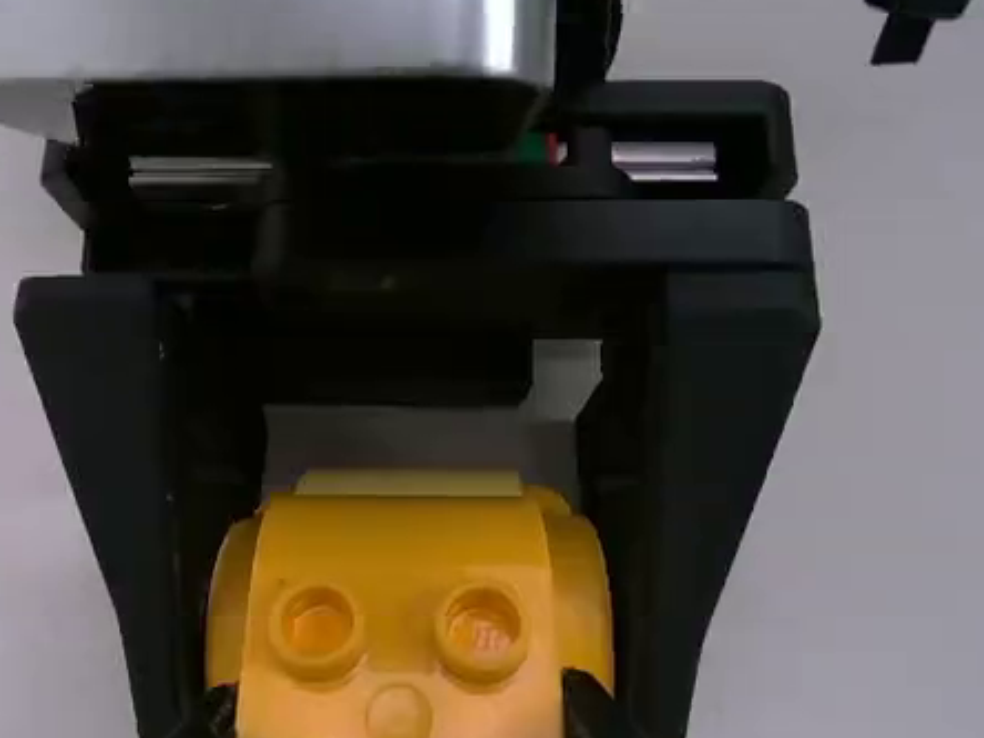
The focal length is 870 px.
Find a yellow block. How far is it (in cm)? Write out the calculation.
Position in the image: (400, 626)
Edge pixels: (240, 704), (561, 704)
Apparent size = 561 − 240 = 321 px
True size ≈ 3.2 cm
Distance from the camera = focal length × true size / apparent size = 870 × 3.2 / 321 = 8.7 cm
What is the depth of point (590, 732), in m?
0.078
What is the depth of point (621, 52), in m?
0.247
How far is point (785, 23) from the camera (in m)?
0.252
